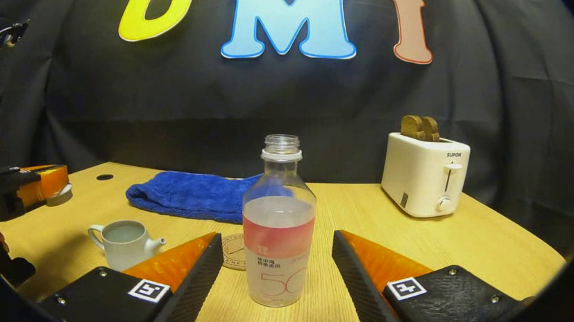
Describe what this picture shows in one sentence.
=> An open clear bottle with a pink label stands on a wooden table between two gripper fingers, with a blue towel, a small pale cup with a handle, and a white toaster holding bread around it, in front of a black curtain.
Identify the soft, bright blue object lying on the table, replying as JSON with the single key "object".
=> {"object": "towel"}
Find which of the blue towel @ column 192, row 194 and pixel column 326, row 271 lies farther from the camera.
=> Probably the blue towel @ column 192, row 194.
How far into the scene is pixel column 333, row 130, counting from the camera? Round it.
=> Its depth is about 56 cm.
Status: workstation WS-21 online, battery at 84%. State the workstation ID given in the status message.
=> WS-21
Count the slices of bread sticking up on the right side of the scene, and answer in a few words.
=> Two slices
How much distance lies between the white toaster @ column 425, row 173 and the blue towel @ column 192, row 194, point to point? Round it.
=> Just about 43 cm.
